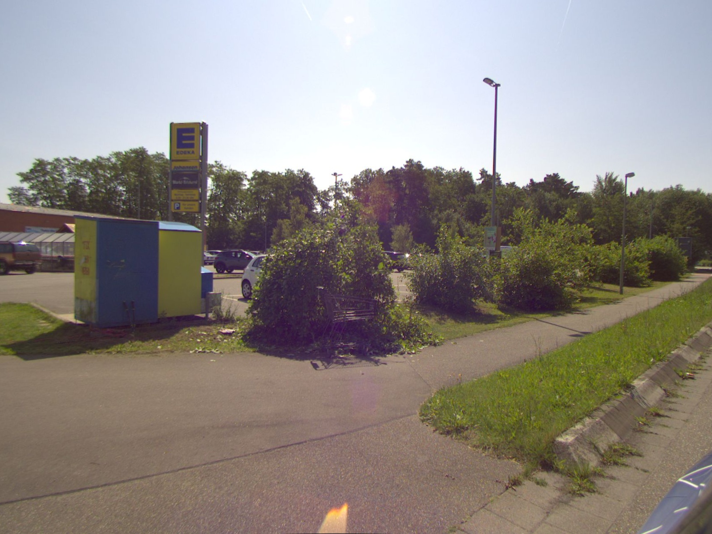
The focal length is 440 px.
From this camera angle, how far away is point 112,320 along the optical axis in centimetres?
828

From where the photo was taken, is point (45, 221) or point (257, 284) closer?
point (257, 284)

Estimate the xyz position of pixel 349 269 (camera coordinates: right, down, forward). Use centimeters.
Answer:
(-14, 4, 892)

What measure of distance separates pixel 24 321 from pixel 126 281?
8.81ft

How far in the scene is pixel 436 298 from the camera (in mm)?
14982

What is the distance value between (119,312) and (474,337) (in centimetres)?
728

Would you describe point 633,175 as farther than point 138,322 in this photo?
Yes

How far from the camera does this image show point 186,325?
924 centimetres

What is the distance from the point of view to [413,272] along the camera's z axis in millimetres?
14015

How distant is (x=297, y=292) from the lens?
8.36m

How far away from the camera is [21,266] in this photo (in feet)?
86.3

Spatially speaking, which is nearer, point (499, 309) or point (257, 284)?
point (257, 284)

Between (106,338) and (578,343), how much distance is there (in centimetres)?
853

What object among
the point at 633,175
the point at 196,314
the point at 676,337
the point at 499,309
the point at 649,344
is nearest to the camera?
the point at 649,344

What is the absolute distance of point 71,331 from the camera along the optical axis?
26.5 ft

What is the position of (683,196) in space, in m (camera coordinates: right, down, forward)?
(56.42, -11.78, 78.61)

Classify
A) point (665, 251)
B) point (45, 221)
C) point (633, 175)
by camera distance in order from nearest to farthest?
1. point (633, 175)
2. point (665, 251)
3. point (45, 221)

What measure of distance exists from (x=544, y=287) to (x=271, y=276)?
450 inches

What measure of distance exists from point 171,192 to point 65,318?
1543 centimetres

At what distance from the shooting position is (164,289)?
9361 mm

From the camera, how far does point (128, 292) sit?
851 cm

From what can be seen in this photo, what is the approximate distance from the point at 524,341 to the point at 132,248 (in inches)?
316

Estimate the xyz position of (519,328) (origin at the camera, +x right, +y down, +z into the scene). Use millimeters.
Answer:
(3951, 1427, 10928)
